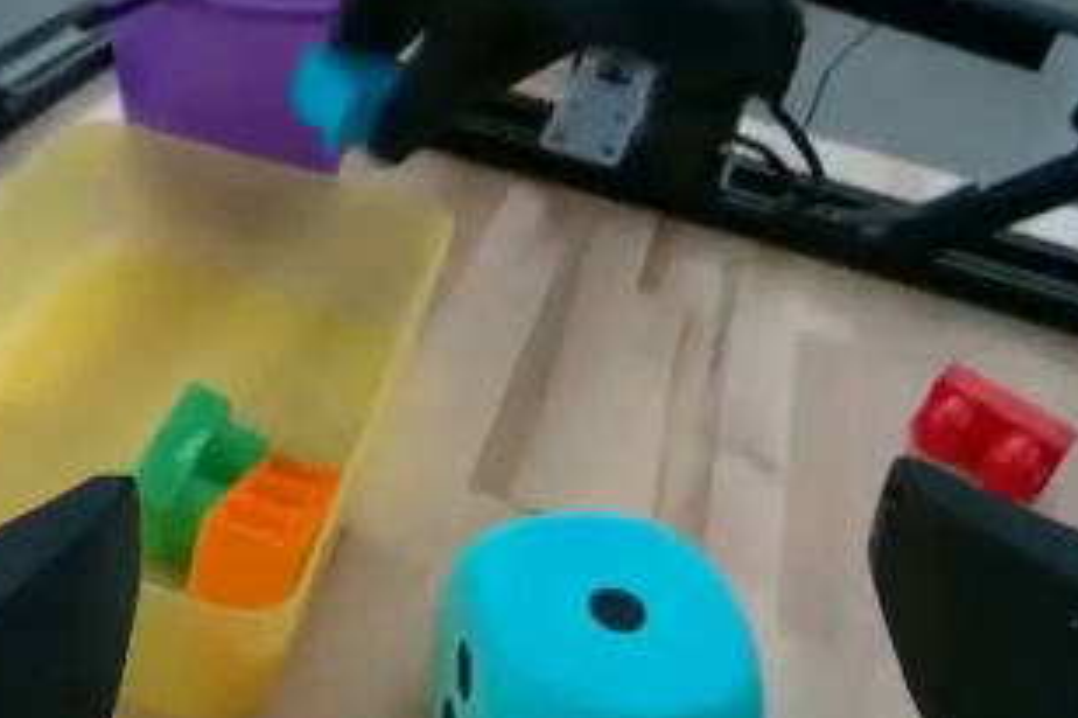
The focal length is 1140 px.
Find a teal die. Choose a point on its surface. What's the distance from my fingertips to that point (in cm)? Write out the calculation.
Where the fingertips would meet: pixel (510, 518), depth ≈ 11.0 cm
Teal die: pixel (593, 681), depth ≈ 30.1 cm
Forward = object depth − fingertip depth = 30.1 − 11.0 = 19.1 cm
Right of the fingertips ≈ 4.0 cm
Down from the fingertips ≈ 7.7 cm
Distance = √(forward² + right² + down²) = √(19.1² + 4.0² + 7.7²) = 21.0 cm
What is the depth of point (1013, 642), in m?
0.085
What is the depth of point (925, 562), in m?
0.096
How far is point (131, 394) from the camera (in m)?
0.487
